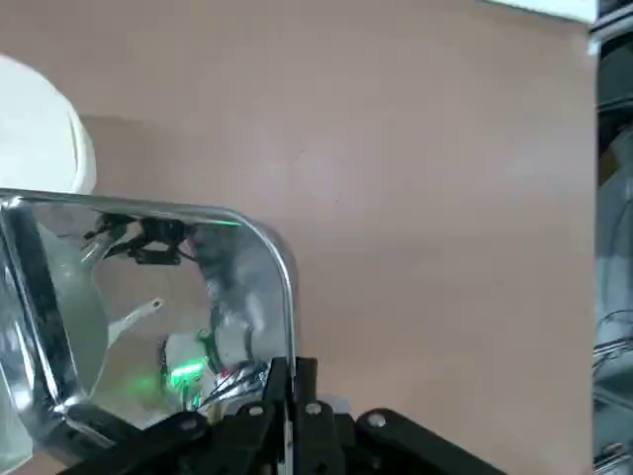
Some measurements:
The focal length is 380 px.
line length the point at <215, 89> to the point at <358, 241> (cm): 32.8
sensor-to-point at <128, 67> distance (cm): 50.6
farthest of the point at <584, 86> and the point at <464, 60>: point at <584, 86>
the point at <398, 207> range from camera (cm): 68.6
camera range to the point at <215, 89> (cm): 55.2
